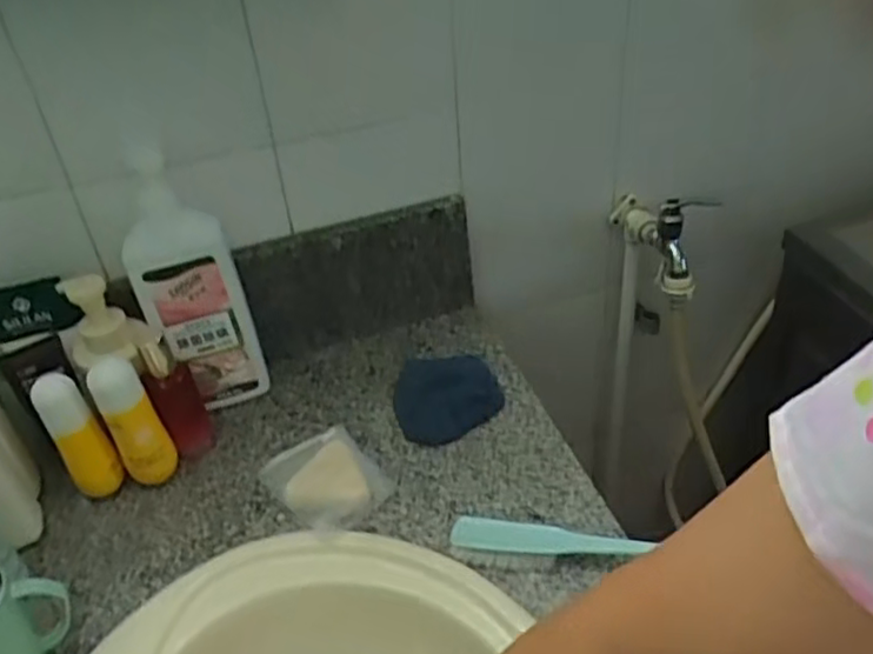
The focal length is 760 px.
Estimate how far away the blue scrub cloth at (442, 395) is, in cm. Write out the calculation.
Edge pixels: (392, 400), (505, 400)
True size ~ 12.4 cm
Size in pixels = 505 - 392 = 113 px
Depth = focal length * true size / size in pixels = 760 * 12.4 / 113 = 83.4 cm
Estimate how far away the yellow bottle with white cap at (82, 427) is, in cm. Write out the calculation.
Edge pixels: (45, 373), (110, 495)
True size ~ 13.4 cm
Size in pixels = sqrt((110 - 45)**2 + (495 - 373)**2) = 138 px
Depth = focal length * true size / size in pixels = 760 * 13.4 / 138 = 73.8 cm
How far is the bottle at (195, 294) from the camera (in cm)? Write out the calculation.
Edge pixels: (138, 146), (231, 406)
True size ~ 28.6 cm
Size in pixels = sqrt((231 - 138)**2 + (406 - 146)**2) = 276 px
Depth = focal length * true size / size in pixels = 760 * 28.6 / 276 = 78.8 cm
